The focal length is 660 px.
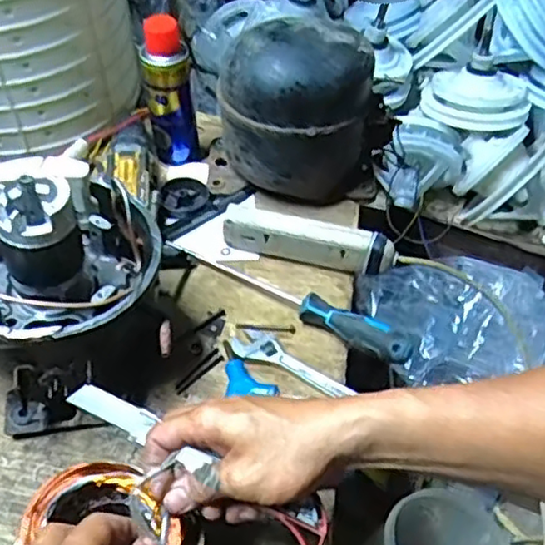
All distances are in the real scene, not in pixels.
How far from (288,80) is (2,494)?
437 millimetres

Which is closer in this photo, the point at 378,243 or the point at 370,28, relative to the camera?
the point at 378,243

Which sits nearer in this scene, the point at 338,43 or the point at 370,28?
the point at 338,43

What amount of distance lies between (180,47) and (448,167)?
413 millimetres

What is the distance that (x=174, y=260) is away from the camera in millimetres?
684

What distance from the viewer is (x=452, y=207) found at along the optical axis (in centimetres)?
97.8

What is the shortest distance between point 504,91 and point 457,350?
0.38 metres

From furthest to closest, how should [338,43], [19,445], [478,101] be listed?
[478,101]
[338,43]
[19,445]

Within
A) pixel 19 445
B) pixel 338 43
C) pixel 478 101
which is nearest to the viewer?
pixel 19 445

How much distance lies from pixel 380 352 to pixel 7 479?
0.33 metres

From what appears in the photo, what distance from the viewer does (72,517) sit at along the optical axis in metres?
0.44

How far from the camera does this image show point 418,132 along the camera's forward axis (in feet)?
2.94

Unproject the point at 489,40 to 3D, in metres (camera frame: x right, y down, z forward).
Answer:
(0.286, -0.305, 0.874)

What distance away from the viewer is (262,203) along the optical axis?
0.76 meters

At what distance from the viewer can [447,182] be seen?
3.159 ft

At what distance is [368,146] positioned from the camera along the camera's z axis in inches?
29.20

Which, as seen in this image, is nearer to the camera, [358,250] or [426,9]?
[358,250]

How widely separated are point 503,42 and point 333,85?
0.38 m

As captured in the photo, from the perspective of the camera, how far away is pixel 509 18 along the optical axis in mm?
860

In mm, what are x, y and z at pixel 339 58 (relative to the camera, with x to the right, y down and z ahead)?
(64, -205, 643)

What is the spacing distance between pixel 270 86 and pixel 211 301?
0.702 feet

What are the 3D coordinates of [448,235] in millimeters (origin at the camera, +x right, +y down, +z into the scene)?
(234, -48, 873)

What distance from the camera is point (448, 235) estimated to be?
2.862 feet
